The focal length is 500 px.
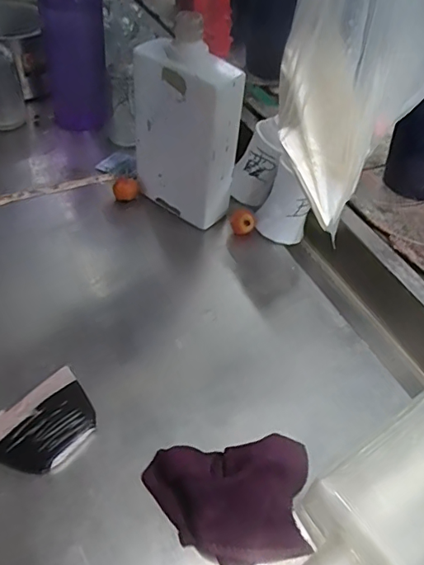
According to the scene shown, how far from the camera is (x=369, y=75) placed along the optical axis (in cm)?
31.1

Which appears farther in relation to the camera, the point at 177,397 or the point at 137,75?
the point at 177,397

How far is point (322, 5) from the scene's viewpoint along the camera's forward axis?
0.276 m

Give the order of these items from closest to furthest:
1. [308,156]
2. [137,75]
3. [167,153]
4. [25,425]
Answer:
[308,156]
[25,425]
[137,75]
[167,153]

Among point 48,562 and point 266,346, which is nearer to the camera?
point 48,562

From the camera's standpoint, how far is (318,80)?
0.302m

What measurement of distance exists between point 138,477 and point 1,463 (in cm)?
9.9

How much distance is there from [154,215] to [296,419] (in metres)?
0.352

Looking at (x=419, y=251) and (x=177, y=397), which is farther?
(x=177, y=397)

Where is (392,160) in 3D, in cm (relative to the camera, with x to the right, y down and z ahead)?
(20.6, -14.0, 56.0)

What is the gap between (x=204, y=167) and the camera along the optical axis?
19.81 inches

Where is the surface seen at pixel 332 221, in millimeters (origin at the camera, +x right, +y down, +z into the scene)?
(86, -44, 352)

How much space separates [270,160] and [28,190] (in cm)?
27.5

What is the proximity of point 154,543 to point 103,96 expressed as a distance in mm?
526

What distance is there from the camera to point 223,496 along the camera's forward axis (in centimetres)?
32.4

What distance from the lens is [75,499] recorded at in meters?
0.353

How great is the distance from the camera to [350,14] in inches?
10.87

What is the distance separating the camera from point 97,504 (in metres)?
0.352

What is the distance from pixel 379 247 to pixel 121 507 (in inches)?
13.08

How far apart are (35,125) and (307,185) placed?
0.463 m

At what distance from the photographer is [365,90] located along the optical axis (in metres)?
0.321

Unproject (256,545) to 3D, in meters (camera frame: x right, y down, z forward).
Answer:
(0.029, 0.170, 0.331)

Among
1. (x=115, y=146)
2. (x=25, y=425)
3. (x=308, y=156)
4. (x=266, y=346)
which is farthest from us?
(x=266, y=346)
